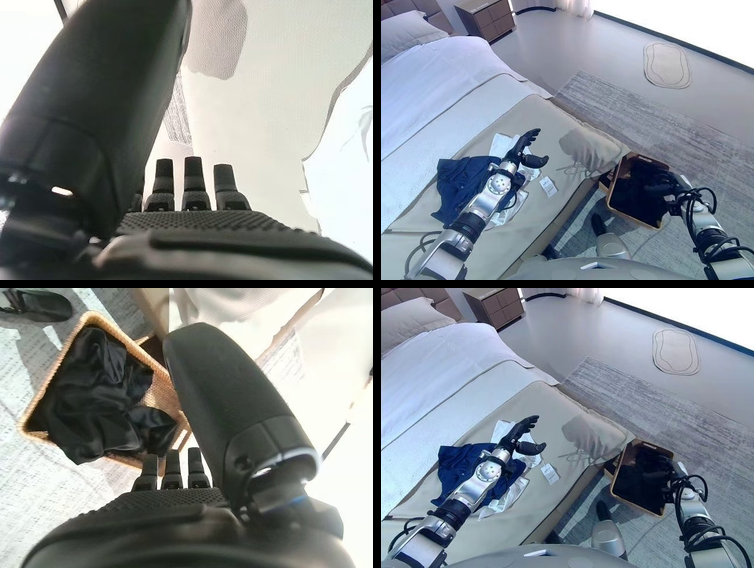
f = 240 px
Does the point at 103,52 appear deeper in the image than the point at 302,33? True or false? false
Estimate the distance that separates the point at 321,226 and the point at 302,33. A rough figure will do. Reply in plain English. Roughly 12 in in a straight line.
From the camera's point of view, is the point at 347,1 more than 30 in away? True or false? false
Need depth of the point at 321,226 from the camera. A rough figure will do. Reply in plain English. Estimated at 16 in.
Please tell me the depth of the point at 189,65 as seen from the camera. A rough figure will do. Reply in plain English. Depth: 23 in.
